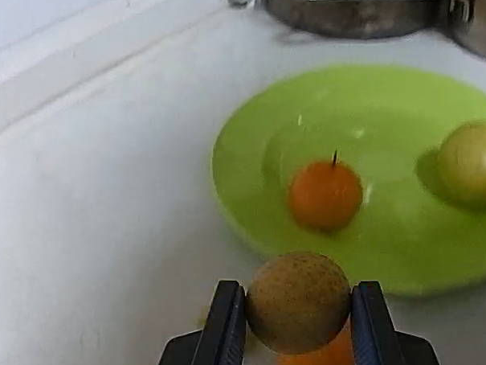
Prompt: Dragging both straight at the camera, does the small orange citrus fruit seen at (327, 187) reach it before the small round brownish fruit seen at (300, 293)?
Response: No.

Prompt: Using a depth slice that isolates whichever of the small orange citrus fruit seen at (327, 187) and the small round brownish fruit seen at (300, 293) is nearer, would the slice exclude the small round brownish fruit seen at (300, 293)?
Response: No.

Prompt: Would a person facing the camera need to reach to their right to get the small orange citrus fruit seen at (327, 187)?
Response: No.

